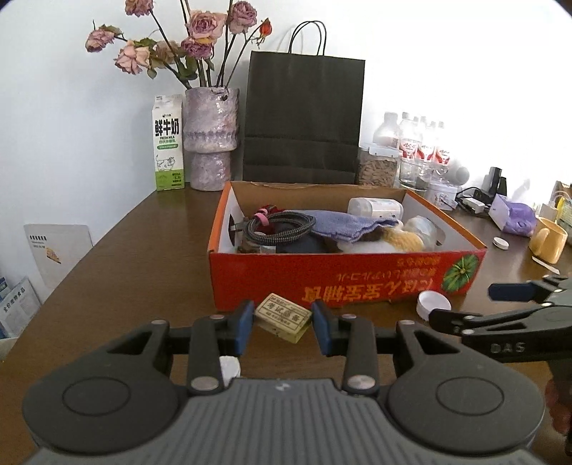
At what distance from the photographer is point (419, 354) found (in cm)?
6.8

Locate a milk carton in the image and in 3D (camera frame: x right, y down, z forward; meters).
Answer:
[168,143], at (-0.268, -0.223, 0.551)

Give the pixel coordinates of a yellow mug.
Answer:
[549, 240]

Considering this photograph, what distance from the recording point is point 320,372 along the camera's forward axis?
0.202 metres

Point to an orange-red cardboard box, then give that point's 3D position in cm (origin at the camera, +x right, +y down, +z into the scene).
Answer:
(343, 279), at (5.7, 3.8, 25.0)

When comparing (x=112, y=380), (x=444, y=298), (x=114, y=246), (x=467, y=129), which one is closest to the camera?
(x=112, y=380)

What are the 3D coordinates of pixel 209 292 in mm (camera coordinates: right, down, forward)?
(-83, 59, 287)

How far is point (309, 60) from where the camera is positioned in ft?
1.574

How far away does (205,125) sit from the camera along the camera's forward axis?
1.685 ft

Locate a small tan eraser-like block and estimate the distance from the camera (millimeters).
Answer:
(284,317), 138 millimeters

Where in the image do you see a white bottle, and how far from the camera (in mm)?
(375, 207), 377 mm

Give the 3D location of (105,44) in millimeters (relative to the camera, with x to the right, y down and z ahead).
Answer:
(-383, -417, 357)

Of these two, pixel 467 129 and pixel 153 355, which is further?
pixel 467 129

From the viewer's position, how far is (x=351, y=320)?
10.0 cm

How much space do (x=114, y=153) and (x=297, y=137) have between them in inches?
21.08

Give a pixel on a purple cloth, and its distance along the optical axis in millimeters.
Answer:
[343, 220], 325 millimeters

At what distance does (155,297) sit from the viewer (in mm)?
270

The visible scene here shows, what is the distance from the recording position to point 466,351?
0.211 feet

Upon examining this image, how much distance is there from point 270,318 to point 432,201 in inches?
24.07

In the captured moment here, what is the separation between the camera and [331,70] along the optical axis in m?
0.482

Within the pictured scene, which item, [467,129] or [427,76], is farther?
[467,129]

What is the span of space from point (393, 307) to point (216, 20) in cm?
54.0

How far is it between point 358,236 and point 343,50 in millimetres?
544
